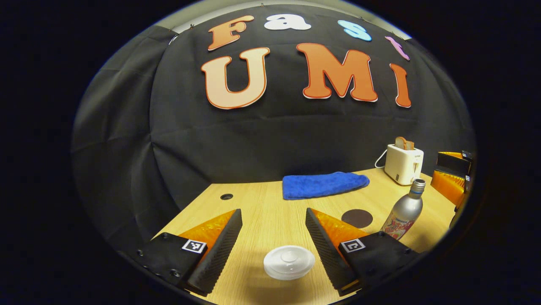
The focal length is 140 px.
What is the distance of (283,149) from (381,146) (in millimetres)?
515

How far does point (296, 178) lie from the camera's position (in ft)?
2.017

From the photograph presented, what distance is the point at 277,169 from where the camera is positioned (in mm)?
646

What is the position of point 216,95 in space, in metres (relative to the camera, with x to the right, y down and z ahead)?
(-0.255, -0.304, 0.520)

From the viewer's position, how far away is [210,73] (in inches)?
18.66

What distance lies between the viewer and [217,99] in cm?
52.8

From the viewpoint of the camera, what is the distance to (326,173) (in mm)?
632

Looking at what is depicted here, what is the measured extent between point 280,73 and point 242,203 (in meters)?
0.614

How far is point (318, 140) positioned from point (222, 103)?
1.507 feet

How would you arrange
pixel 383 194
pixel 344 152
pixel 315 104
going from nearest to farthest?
pixel 383 194
pixel 315 104
pixel 344 152

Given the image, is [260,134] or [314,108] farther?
[260,134]

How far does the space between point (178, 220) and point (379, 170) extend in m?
0.956

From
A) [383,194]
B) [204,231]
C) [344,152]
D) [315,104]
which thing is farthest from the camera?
[344,152]

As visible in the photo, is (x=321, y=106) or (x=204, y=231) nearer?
(x=204, y=231)

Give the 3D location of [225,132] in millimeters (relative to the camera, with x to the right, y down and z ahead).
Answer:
(-220, -119, 586)

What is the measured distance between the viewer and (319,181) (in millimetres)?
559

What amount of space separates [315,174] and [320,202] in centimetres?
21.8

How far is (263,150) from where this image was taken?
61.3 cm

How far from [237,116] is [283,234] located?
52.9cm

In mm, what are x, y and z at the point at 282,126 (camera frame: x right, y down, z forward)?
(35, -136, 563)

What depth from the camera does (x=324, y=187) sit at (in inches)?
19.82

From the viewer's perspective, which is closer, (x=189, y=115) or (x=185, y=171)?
(x=189, y=115)

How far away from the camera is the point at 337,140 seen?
55.6 centimetres
